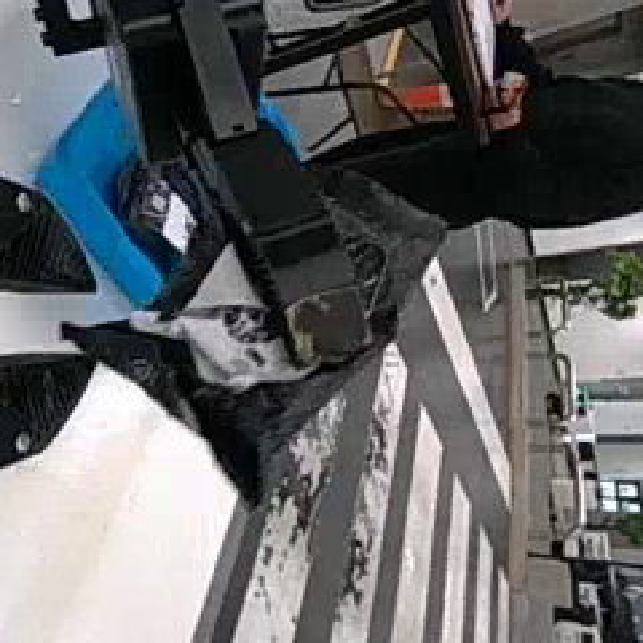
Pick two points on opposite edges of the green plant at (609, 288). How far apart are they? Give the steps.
Real size ≈ 85.3 cm
Endpoints: (603, 309), (622, 253)
Size in pixels = √((622 - 603)² + (309 - 253)²) = 59 px
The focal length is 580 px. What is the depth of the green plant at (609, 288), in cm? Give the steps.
Depth = focal length × real size / size in pixels = 580 × 85.3 / 59 = 838.5 cm
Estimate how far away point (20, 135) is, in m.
0.45
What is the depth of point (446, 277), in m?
5.06
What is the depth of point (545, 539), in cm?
699.4
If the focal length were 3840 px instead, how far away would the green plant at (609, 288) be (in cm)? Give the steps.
Depth = focal length × real size / size in pixels = 3840 × 85.3 / 59 = 5551.7 cm
